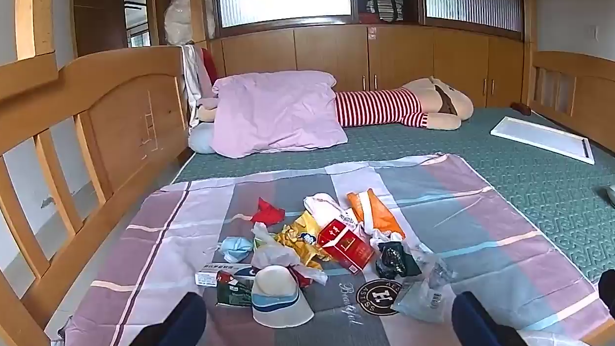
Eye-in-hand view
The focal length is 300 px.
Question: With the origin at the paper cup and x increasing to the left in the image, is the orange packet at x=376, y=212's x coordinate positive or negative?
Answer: negative

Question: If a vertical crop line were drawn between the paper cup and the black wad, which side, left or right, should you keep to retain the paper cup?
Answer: left

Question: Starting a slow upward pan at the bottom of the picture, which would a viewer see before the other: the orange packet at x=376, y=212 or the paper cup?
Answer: the paper cup

